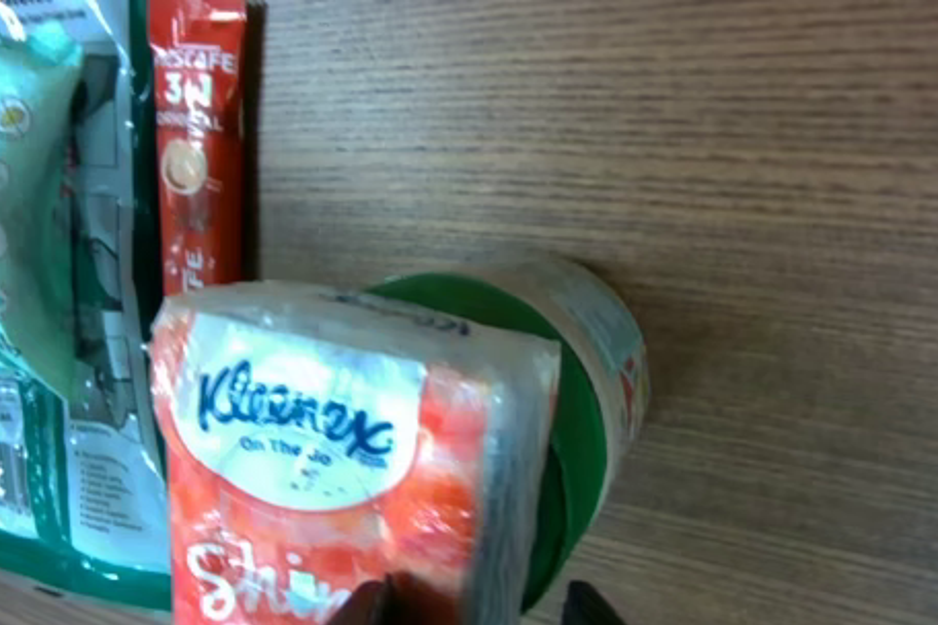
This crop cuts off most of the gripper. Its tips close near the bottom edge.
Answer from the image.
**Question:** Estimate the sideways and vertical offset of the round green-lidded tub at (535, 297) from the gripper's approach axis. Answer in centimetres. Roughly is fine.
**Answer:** 1 cm to the right, 3 cm up

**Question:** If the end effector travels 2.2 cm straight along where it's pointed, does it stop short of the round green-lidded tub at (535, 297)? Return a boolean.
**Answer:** true

